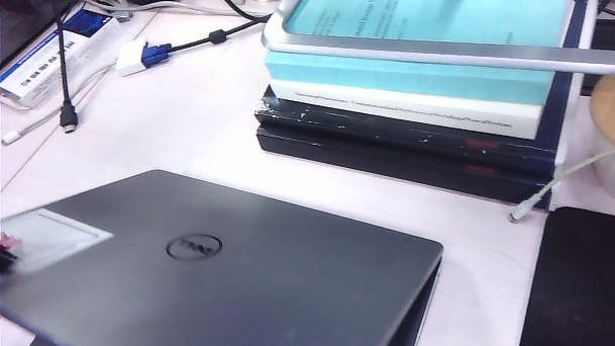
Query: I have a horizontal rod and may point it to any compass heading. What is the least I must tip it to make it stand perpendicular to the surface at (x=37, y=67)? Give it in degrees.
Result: 90°
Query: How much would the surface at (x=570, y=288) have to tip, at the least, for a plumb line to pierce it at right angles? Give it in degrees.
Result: 1°
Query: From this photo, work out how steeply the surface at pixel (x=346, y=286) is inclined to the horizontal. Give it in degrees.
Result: 41°
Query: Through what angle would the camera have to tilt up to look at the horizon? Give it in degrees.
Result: 50°
